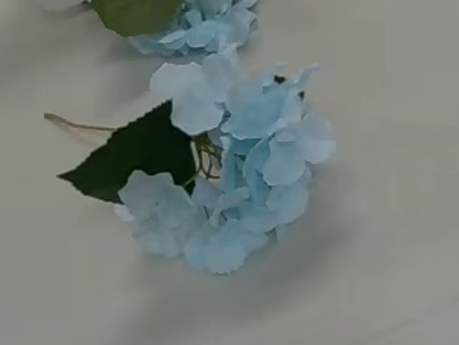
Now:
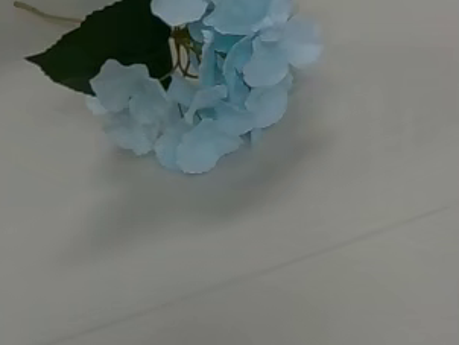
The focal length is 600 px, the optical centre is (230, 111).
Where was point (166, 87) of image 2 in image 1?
[190, 192]
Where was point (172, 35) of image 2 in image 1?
[193, 140]
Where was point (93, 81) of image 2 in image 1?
[121, 191]
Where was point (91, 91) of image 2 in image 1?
[120, 201]
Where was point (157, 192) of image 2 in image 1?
[188, 293]
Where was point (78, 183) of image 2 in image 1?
[111, 288]
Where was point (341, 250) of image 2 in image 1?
[372, 342]
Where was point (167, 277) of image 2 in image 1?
out of view
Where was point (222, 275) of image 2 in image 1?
out of view
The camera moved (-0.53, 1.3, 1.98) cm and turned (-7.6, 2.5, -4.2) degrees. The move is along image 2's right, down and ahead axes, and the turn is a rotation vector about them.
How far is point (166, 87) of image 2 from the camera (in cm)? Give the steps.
Match in image 1: (190, 192)
Lens distortion: small
With the camera's turn undone = (190, 192) rotated by (7.6, -2.5, 4.2) degrees = (161, 108)
Shift in y = 108 - 87 = 21 px
Pixels from centre = 108 - 111 = -3 px
Depth = (focal length * move down - pixels from centre * move ahead) / shift = (600 * 1.3 - (-3) * 1.98) / 21 = (780 - (-5.94)) / 21 = 785.94 / 21 = 37.4 cm
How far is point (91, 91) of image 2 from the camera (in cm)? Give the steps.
Match in image 1: (120, 201)
Lens distortion: small
With the camera's turn undone = (120, 201) rotated by (7.6, -2.5, 4.2) degrees = (91, 112)
Shift in y = 112 - 91 = 21 px
Pixels from centre = 112 - 111 = 1 px
Depth = (focal length * move down - pixels from centre * move ahead) / shift = (600 * 1.3 - 1 * 1.98) / 21 = (780 - 1.98) / 21 = 778.02 / 21 = 37.0 cm
